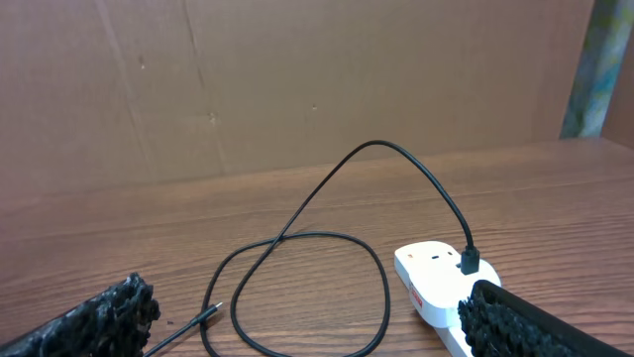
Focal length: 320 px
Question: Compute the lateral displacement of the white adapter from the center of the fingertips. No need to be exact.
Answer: 10 centimetres to the right

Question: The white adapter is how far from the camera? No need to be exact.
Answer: About 26 centimetres

